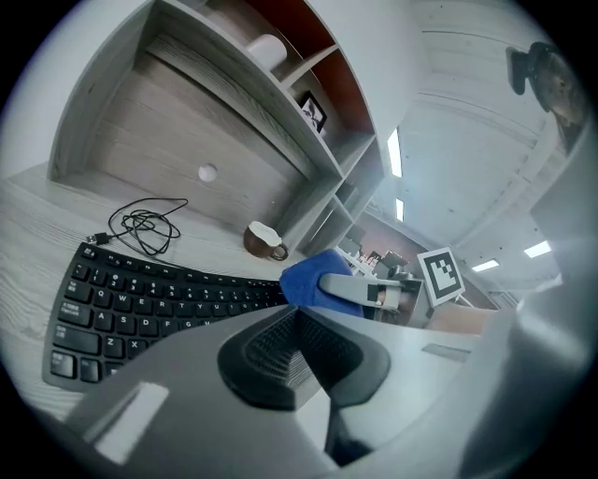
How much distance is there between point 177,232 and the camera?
0.22 m

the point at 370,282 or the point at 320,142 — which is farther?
the point at 320,142

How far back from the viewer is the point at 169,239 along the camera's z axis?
0.18 m

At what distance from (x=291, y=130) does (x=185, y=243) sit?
371mm

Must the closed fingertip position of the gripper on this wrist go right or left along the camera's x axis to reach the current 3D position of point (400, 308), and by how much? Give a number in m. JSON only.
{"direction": "right", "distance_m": 0.114}

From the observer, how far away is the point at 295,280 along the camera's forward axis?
0.612 feet

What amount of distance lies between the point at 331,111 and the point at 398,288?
1.866 ft

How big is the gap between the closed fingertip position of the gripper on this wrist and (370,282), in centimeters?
8.8

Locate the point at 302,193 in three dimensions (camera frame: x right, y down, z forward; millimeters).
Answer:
(16, -168, 517)

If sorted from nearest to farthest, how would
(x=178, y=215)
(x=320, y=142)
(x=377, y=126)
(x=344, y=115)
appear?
(x=178, y=215) < (x=320, y=142) < (x=344, y=115) < (x=377, y=126)

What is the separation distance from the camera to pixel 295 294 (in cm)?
17.7

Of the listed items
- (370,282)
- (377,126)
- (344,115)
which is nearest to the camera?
(370,282)

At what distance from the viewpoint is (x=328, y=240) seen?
0.69 metres

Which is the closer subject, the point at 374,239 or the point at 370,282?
the point at 370,282

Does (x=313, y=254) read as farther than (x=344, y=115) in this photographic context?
Yes

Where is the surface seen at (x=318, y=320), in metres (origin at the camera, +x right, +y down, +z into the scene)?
(0.014, 0.056, 0.086)

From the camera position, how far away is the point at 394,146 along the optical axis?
1.60 metres

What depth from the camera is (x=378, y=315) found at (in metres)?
0.17

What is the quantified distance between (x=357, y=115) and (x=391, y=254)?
2527 millimetres

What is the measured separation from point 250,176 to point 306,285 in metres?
0.36

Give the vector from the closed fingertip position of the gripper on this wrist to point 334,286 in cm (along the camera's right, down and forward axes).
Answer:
(3.9, 0.9, 6.0)

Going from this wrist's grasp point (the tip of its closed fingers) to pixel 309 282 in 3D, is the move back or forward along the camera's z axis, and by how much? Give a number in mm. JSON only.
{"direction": "forward", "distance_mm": 73}

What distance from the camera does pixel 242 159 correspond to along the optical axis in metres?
0.35

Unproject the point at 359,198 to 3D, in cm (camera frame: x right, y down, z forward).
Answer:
(29.8, -19.0, 64.1)

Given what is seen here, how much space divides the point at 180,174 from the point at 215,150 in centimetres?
10.7

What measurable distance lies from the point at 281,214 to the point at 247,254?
9.81 inches

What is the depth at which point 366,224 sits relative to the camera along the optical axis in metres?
5.56
